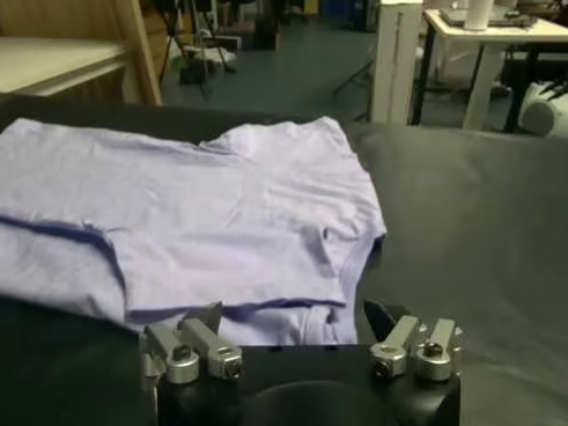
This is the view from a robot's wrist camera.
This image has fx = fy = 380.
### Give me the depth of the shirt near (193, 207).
38.0 centimetres

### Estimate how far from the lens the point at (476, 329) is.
26.0 centimetres

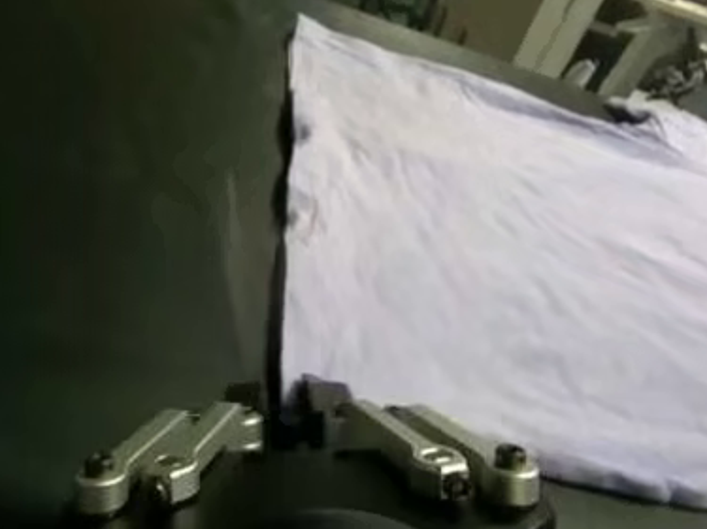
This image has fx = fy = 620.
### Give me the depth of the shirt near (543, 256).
37.5 centimetres

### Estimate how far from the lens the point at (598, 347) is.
32.2 centimetres

